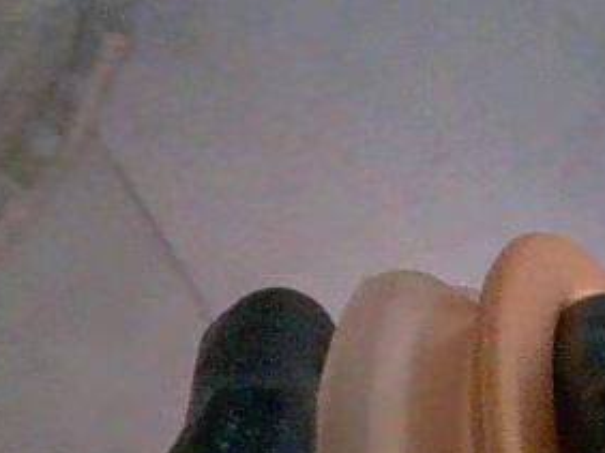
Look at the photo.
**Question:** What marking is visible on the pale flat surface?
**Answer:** A thin, dark diagonal line.

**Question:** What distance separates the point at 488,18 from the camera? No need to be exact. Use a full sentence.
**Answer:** Looking through the camera, the point at 488,18 is about 67 centimetres away.

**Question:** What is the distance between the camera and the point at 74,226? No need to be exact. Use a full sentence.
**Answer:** From where the picture was taken, the point at 74,226 is about 70 centimetres away.

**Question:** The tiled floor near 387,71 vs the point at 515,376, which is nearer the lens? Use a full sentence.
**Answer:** Of the two, the tiled floor near 387,71 and the point at 515,376, the one nearest the camera is the point at 515,376.

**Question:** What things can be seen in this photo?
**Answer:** Black gripper fingers, a beige rounded object, a pale surface with a dark line, and a blurry object in the top left corner.

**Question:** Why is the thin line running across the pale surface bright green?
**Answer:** It isn't green; it's a dark greyish line.

